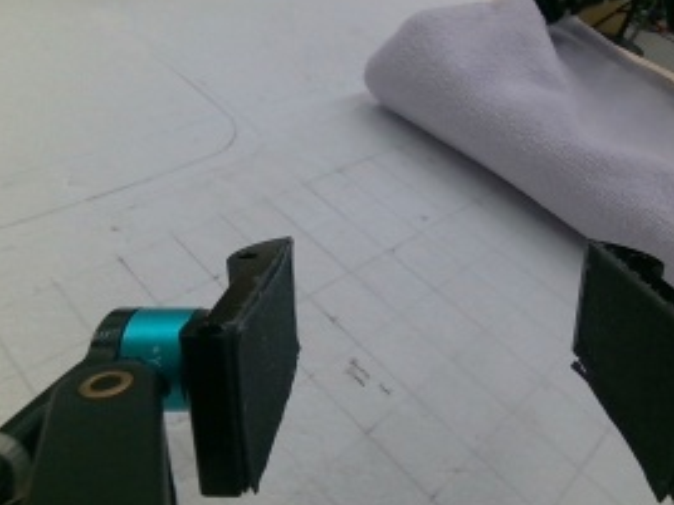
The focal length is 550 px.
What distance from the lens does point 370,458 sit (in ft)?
0.474

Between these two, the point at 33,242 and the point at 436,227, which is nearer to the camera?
the point at 33,242

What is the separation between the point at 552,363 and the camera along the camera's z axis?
0.178 meters

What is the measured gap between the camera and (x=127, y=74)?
10.60 inches

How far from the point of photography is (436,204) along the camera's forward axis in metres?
0.233

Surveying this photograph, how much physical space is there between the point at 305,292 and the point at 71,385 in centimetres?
11.7

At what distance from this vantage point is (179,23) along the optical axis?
320 millimetres

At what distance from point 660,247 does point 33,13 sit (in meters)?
0.322

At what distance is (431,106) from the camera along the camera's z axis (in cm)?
25.9

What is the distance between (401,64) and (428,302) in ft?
0.425

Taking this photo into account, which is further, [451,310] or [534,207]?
[534,207]

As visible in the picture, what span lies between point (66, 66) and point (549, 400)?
0.832 feet

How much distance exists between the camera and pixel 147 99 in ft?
0.840

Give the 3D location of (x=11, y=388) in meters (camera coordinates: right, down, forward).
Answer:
(-0.082, 0.034, 0.145)

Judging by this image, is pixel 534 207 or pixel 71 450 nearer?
pixel 71 450

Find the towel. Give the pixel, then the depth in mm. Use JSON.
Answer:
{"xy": [594, 141], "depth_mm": 217}

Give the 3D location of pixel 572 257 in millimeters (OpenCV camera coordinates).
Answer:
(99, 2, 222)

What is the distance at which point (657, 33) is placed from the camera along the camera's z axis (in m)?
2.580
